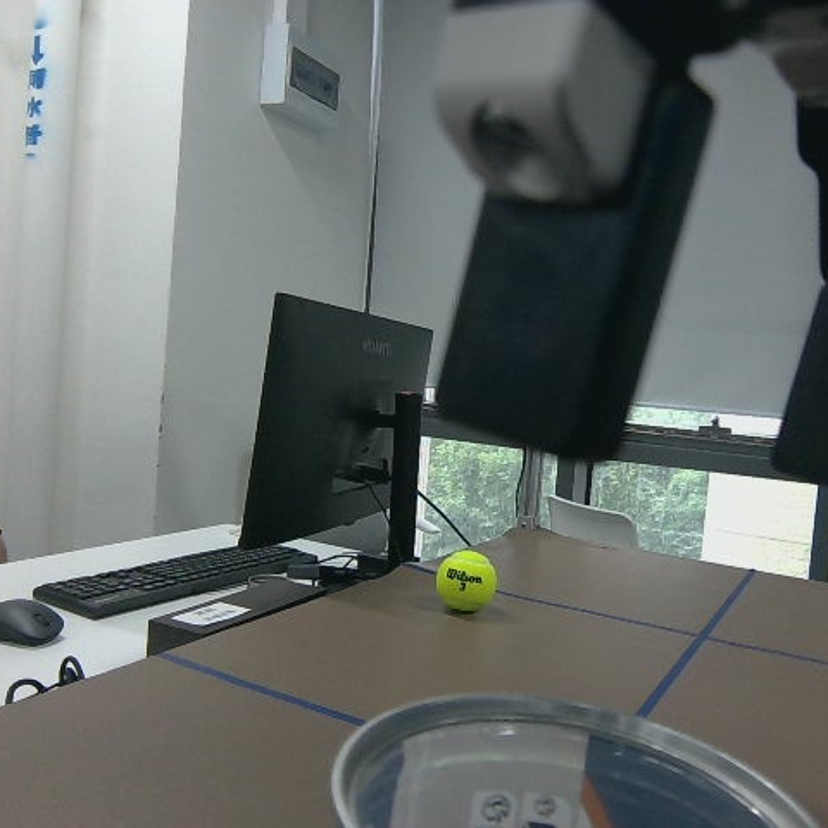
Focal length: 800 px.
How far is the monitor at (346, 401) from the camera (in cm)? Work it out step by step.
Real span: about 31.2 cm
Endpoints: (328, 528), (359, 313)
Span in pixels = sqrt((359 - 328)^2 + (528 - 313)^2) = 217 px
Depth = focal length * real span / span in pixels = 800 * 31.2 / 217 = 115.0 cm
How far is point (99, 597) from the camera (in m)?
1.108
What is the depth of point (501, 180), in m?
0.116
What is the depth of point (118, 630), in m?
1.035
